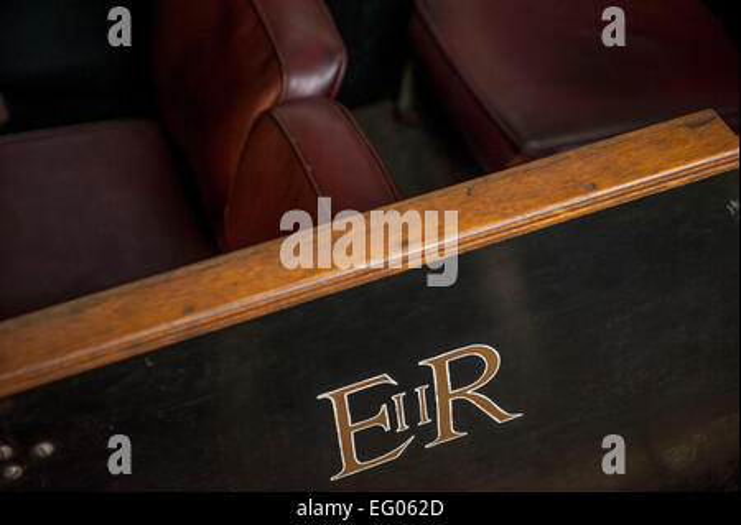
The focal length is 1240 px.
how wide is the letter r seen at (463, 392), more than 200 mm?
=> nope
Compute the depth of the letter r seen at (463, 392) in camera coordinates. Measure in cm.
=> About 105.3 cm from the camera.
